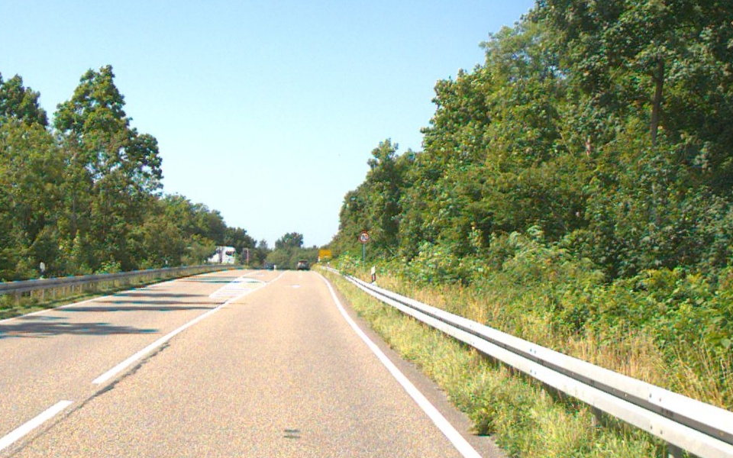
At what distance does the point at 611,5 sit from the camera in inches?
1402

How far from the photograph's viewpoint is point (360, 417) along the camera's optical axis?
475 inches

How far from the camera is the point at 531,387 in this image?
12.0m

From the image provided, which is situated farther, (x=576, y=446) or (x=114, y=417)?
(x=114, y=417)

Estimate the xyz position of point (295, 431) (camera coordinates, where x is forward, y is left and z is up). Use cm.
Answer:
(1115, 65, -176)

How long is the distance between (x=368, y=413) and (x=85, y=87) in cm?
6935

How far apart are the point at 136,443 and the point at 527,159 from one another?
42643mm

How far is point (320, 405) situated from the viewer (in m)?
13.1

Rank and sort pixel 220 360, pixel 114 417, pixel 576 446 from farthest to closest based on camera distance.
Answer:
pixel 220 360
pixel 114 417
pixel 576 446

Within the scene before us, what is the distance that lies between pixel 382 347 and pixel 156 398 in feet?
27.2

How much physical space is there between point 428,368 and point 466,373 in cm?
261

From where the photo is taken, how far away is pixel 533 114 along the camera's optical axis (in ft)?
170

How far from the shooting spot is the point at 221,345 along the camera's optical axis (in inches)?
850

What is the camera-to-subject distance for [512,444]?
32.6ft

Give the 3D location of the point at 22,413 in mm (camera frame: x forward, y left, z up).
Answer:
(12016, 3395, -1736)

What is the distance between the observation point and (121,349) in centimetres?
2023

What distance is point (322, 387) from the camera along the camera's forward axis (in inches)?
586

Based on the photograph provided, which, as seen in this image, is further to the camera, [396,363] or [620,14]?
[620,14]

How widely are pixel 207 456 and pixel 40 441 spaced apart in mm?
1600

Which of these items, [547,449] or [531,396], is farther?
[531,396]

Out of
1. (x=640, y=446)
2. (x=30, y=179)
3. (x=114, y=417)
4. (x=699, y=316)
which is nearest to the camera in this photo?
(x=640, y=446)

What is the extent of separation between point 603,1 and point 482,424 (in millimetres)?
26380

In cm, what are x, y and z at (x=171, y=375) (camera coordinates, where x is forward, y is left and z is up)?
(1602, 256, -183)
